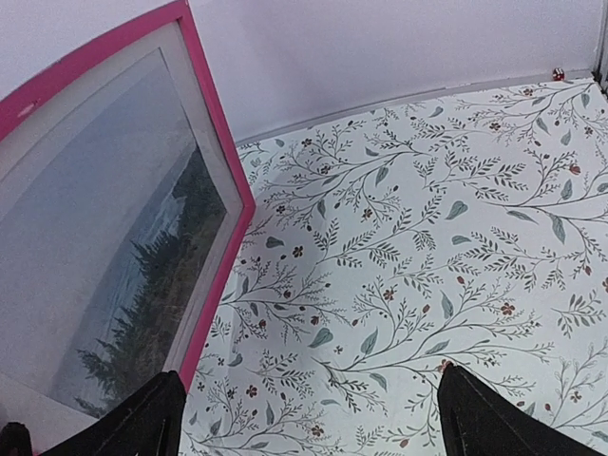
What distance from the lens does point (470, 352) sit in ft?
0.956

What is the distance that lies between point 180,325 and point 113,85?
23.4cm

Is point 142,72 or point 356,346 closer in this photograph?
point 142,72

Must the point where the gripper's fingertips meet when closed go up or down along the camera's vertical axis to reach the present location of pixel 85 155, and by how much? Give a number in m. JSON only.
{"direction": "up", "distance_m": 0.105}

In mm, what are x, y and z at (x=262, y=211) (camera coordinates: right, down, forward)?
(-68, -23, 507)

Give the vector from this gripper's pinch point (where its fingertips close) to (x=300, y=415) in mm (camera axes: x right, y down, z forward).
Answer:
(-7, 173, 247)

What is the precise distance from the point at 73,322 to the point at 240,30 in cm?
42.3

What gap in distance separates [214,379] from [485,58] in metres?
0.619

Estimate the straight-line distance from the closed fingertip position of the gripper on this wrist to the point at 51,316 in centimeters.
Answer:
18.2

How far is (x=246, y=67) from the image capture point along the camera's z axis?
468mm

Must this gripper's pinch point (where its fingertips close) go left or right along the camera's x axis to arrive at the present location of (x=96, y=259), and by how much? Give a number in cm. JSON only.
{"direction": "left", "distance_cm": 15.6}

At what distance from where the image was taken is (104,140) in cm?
21.3

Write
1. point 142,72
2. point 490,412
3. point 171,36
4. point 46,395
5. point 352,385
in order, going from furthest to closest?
point 352,385, point 171,36, point 142,72, point 46,395, point 490,412

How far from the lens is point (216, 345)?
17.23 inches

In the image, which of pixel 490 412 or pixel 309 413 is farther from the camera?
pixel 309 413

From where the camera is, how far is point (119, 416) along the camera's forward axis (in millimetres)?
64

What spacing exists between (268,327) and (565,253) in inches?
14.90

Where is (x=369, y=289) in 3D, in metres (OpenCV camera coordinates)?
(0.075, 0.075, 0.375)

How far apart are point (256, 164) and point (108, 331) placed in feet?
1.328

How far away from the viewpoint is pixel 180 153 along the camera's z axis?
0.304m

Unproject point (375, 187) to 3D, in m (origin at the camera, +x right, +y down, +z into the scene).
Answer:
(0.095, -0.052, 0.432)

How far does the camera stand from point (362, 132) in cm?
48.5

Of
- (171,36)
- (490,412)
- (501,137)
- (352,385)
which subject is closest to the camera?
(490,412)

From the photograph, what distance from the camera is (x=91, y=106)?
19.5 cm

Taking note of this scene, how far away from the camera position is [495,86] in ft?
1.338

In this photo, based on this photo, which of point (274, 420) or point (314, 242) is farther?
point (314, 242)

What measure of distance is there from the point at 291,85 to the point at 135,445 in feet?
1.703
